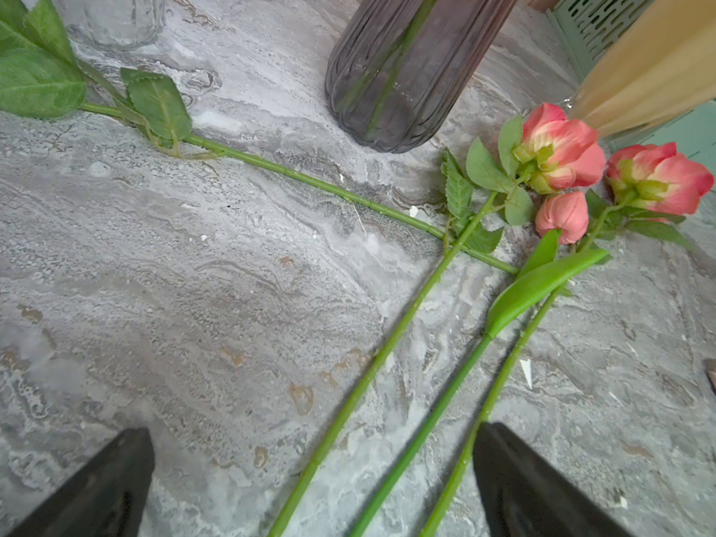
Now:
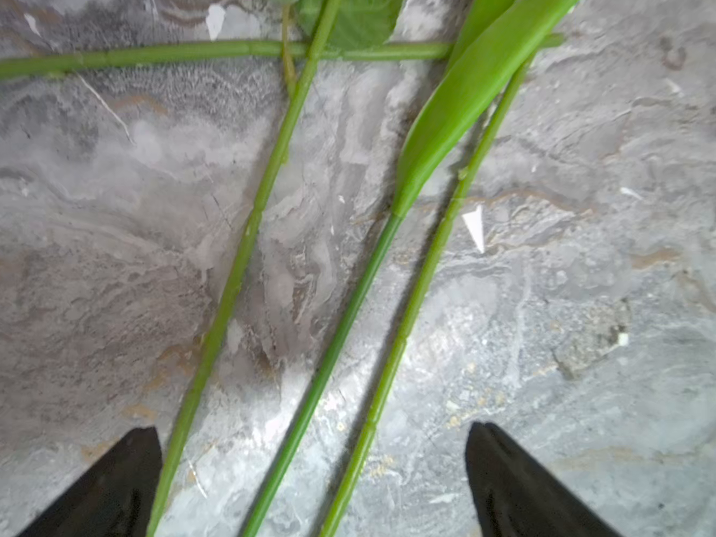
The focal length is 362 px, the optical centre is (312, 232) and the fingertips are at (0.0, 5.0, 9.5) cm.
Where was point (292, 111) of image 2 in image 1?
[445, 261]
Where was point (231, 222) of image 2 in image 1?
[401, 299]
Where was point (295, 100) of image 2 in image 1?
[447, 257]
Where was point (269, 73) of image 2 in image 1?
[432, 242]
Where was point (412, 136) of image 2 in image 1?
[497, 302]
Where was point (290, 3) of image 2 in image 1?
[453, 218]
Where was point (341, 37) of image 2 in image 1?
[470, 242]
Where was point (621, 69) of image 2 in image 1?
[602, 325]
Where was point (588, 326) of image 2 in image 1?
[598, 478]
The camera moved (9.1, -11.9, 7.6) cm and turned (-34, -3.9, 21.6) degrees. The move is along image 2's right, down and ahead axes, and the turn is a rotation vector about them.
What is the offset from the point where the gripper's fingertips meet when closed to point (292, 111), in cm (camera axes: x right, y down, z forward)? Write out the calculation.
In image 1: (445, 261)
Lens distortion: small
Without the rotation = (445, 261) rotated by (34, 3.9, -21.6) degrees = (458, -44)
Shift in x = 458 − 292 = 166 px
Pixels from centre = 458 − 312 = 146 px
Depth = (focal length × move right − pixels from centre × move ahead) ÷ shift = (362 × 9.1 − 146 × 7.6) ÷ 166 = (3294.2 − 1109.6) ÷ 166 = 2184.6 ÷ 166 = 13.2 cm
Right of the camera ≈ -0.8 cm
Down from the camera ≈ -4.1 cm
From the fingertips = (right, down, depth) − fingertips = (-0.8, -4.1, 13.2) − (0.0, 5.0, 9.5) = (-0.8, -9.1, 3.7) cm
Would closing now pinch that exact spot? no
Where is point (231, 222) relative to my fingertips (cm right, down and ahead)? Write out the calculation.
In image 1: (401, 299)
Lens distortion: small
Without the rotation = (401, 299) rotated by (34, 3.9, -21.6) degrees = (415, 29)
Shift in y = 29 − 222 = -193 px
Pixels from centre = 29 − 232 = -203 px
Depth = (focal length × move down − pixels from centre × move ahead) ÷ shift = (362 × (-11.9) − (-203) × 7.6) ÷ (-193) = (-4307.8 − (-1542.8)) ÷ (-193) = -2765 ÷ (-193) = 14.3 cm
Right of the camera = (x − centre x) × depth ÷ focal length = (231 − 312) × 14.3 ÷ 362 = -3.2 cm
Down from the camera = (y − centre y) × depth ÷ focal length = (222 − 232) × 14.3 ÷ 362 = -0.4 cm
From the fingertips = (right, down, depth) − fingertips = (-3.2, -0.4, 14.3) − (0.0, 5.0, 9.5) = (-3.2, -5.4, 4.8) cm
Would closing now pinch that exact spot? no
